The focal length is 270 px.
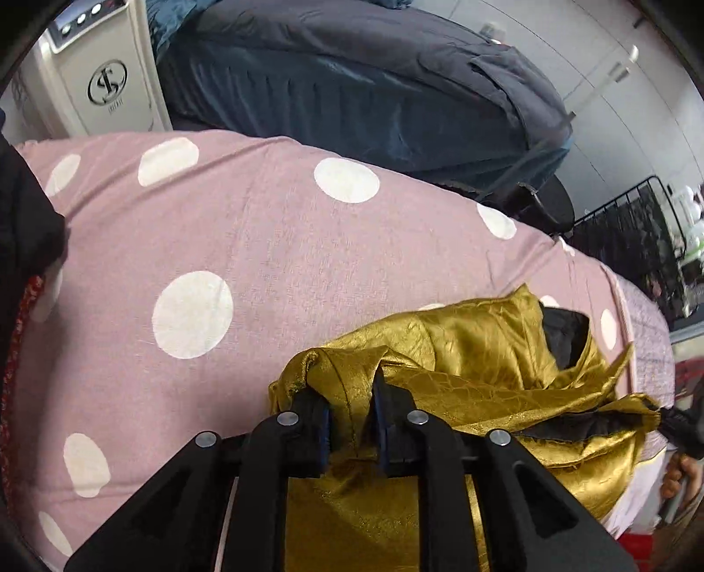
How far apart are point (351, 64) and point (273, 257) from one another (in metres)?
0.59

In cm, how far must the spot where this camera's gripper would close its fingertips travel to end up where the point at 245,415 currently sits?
10.6

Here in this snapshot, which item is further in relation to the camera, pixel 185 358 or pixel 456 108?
pixel 456 108

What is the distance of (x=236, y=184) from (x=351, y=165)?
0.12 m

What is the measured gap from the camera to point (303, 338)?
8.07 inches

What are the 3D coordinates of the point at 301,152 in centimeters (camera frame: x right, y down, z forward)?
(-5.3, -15.2, 26.3)

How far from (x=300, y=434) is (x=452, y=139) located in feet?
2.27

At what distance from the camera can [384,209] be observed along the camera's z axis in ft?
0.86

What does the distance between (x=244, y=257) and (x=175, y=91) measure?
117.6 cm

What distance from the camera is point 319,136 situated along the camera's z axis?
2.453 ft

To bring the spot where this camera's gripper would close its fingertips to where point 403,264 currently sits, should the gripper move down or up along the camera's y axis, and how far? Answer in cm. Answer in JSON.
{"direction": "up", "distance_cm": 6.2}

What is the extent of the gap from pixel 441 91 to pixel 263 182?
0.49 m

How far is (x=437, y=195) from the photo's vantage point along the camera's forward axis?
0.29 metres

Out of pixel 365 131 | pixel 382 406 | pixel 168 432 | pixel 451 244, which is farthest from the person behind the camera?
pixel 365 131

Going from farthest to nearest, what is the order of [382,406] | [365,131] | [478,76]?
[365,131], [478,76], [382,406]

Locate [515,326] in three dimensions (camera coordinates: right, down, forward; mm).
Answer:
(155, 31, 220)

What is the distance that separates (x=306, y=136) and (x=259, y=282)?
753 millimetres

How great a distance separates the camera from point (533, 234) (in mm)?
315

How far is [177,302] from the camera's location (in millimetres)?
189

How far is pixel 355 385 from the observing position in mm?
95

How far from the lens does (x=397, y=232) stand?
0.842ft

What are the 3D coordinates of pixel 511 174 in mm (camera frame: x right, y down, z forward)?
(422, -314, 572)

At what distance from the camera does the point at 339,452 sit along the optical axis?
0.302 feet

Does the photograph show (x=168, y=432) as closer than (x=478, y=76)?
Yes

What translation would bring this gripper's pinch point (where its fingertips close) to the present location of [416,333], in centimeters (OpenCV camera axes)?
(4.9, -0.6, 6.4)

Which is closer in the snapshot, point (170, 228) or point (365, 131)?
point (170, 228)

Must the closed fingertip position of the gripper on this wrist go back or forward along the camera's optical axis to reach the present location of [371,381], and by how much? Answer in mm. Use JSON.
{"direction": "back", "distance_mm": 30}
